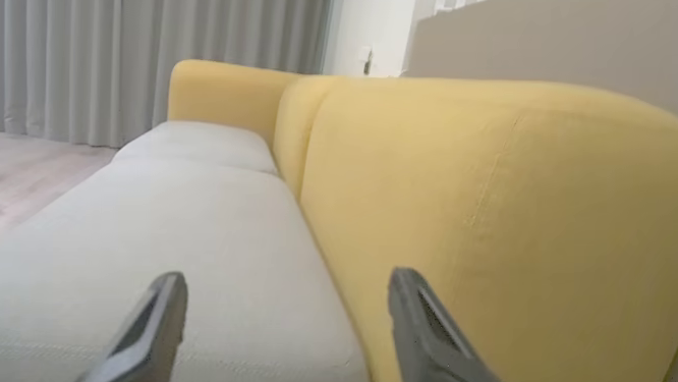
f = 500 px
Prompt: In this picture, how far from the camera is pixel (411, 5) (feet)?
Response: 6.0 feet

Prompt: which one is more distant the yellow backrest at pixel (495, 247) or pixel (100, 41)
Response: pixel (100, 41)

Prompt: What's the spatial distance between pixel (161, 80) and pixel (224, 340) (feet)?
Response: 10.8 feet

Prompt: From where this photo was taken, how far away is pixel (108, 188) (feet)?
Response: 3.4 feet

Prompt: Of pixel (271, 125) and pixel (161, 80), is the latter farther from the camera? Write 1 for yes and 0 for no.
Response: 1

